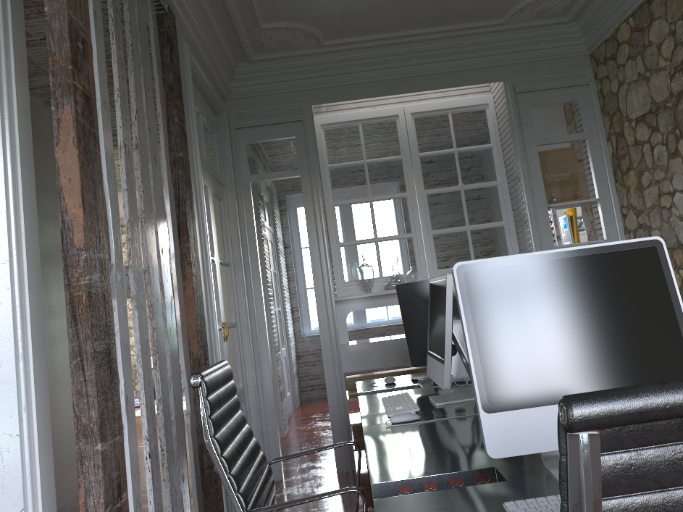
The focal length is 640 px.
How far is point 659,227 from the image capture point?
4.19m

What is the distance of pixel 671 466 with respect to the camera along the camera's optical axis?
2.52ft

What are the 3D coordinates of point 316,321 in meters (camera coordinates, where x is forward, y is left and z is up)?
(8.57, 0.34, -0.86)

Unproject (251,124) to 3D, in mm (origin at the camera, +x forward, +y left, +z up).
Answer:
(4759, 673, 983)

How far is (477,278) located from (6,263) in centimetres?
152

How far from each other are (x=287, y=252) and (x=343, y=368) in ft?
13.1

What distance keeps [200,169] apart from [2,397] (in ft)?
5.61

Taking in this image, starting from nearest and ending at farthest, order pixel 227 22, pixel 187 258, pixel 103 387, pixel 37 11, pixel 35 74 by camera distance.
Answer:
pixel 103 387, pixel 187 258, pixel 37 11, pixel 227 22, pixel 35 74

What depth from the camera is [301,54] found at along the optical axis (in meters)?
4.59

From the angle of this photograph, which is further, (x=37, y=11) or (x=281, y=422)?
(x=281, y=422)

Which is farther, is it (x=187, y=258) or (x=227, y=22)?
(x=227, y=22)

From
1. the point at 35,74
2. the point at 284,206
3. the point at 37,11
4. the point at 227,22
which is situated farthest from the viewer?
the point at 284,206

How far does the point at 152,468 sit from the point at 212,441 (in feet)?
2.24

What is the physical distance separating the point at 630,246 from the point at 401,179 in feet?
12.2

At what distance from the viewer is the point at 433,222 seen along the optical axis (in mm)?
5078

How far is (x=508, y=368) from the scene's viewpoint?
1.38 metres

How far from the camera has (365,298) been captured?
4869mm

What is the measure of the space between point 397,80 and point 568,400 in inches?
171

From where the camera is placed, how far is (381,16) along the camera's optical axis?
13.7 feet

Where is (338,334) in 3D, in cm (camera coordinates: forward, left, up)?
(467, 2, -56)

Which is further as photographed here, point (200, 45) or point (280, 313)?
point (280, 313)

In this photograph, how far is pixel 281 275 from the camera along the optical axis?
25.5 feet

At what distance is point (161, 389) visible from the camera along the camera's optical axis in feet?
8.27
